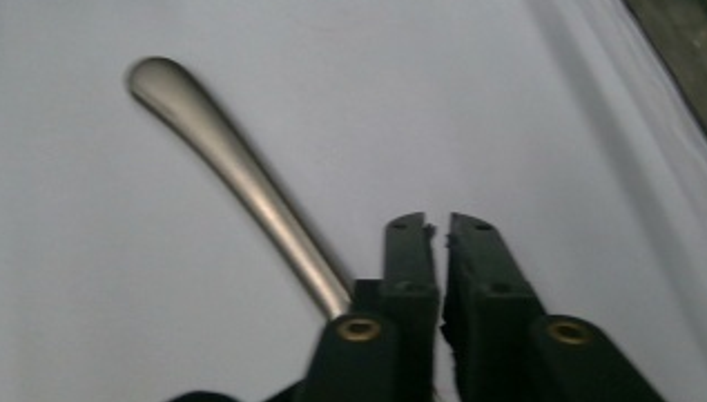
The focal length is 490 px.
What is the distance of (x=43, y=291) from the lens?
145mm

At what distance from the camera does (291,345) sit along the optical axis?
13.3 centimetres

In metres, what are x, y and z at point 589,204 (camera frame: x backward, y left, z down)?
(-0.138, -0.070, 0.001)

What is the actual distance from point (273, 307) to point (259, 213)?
1.12 inches

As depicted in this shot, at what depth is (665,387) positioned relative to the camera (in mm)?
119

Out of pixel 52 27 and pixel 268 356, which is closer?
pixel 268 356

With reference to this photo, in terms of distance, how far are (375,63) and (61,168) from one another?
10.5 cm

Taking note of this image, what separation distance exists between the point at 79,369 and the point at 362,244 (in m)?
0.085

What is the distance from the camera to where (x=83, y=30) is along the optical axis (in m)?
0.177

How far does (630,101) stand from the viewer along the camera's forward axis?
0.487 ft

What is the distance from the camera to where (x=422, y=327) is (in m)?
0.069

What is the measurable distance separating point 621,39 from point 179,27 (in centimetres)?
15.0

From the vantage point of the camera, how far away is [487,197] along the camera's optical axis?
0.142 meters

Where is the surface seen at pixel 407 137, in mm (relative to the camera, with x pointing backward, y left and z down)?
(-151, -17, -20)

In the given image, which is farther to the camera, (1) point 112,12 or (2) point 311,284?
(1) point 112,12

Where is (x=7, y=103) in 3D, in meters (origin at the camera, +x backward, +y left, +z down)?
(-0.169, 0.114, -0.032)

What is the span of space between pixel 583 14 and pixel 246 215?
0.426 feet

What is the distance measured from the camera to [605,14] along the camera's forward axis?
0.160m

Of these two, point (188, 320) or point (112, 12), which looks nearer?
point (188, 320)

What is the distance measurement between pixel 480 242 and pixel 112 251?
113mm

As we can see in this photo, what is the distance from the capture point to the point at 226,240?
5.72 inches
